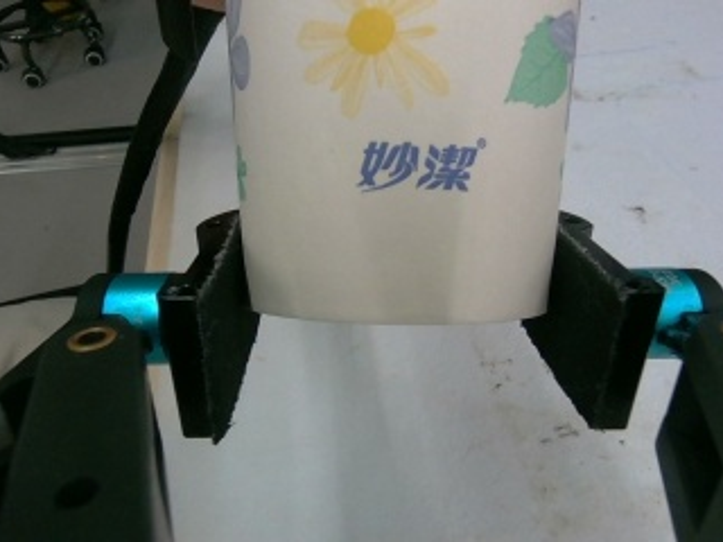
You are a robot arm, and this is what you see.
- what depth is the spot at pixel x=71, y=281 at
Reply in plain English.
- The camera is 118.7 centimeters from the spot at pixel x=71, y=281.
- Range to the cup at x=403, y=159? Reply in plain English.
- I'd estimate 6.0 centimeters.
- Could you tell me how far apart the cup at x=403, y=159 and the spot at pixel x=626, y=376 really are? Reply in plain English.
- Straight line: 4.7 centimeters.
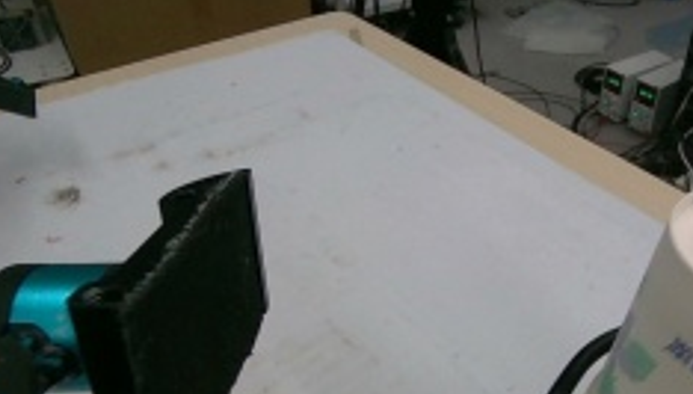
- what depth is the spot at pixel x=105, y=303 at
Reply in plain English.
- The camera is 7.0 centimeters from the spot at pixel x=105, y=303.
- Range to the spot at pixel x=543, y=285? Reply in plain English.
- I'd estimate 40.5 centimeters.
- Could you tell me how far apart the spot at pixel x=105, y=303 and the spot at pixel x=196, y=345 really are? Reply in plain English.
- Straight line: 1.7 centimeters.
